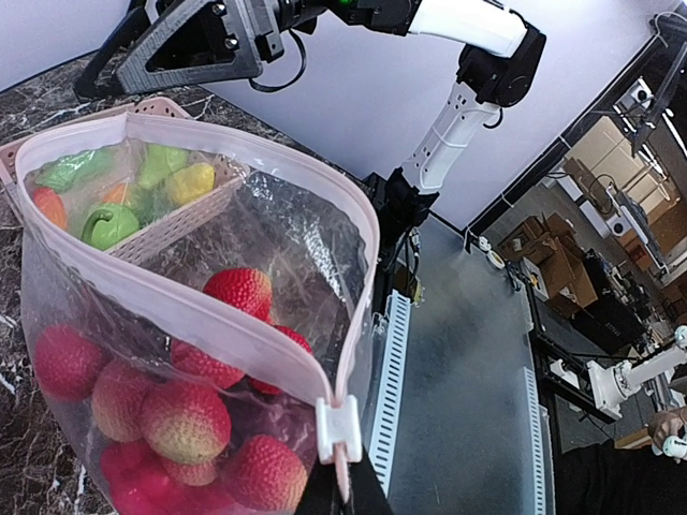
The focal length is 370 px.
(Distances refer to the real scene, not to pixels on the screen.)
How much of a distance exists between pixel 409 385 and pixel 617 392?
2.310 ft

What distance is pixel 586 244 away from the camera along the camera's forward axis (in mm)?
3601

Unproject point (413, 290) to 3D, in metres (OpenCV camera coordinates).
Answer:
(0.145, 0.057, 0.658)

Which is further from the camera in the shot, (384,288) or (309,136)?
(309,136)

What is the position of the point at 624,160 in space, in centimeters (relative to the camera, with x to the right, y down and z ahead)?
(345.8, -117.6, 333.5)

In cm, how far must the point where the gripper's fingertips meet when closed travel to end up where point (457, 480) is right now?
47.9

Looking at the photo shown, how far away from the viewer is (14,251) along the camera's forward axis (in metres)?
0.319

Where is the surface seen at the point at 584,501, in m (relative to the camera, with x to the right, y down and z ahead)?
(0.583, 0.565, 0.587)

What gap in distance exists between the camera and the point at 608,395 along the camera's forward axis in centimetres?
74.7

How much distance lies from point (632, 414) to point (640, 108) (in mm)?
3481

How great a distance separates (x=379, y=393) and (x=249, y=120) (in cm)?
59.3

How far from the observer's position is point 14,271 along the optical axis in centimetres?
30.7

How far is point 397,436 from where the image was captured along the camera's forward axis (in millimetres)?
450

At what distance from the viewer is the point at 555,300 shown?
2879mm

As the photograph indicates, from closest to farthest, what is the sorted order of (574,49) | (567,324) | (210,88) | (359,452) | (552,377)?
1. (359,452)
2. (574,49)
3. (552,377)
4. (210,88)
5. (567,324)

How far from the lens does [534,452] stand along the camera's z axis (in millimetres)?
563

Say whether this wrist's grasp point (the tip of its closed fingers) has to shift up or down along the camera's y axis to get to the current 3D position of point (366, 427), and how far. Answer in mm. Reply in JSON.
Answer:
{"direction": "down", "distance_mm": 161}

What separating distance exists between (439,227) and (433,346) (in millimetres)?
361

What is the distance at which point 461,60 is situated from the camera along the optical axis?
17.41 inches

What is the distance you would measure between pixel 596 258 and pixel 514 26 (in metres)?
3.696

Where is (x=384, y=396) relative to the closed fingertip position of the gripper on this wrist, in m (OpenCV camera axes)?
(0.067, 0.135, 0.389)

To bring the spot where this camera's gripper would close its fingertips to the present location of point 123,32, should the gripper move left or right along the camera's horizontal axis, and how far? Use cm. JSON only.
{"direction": "left", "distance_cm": 14.2}

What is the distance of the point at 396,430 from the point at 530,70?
0.506m

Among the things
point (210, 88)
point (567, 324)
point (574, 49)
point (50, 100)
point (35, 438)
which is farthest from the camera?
point (567, 324)

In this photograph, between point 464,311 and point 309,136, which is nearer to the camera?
point 464,311

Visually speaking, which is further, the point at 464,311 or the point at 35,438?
the point at 464,311

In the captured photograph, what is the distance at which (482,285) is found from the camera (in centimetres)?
81.1
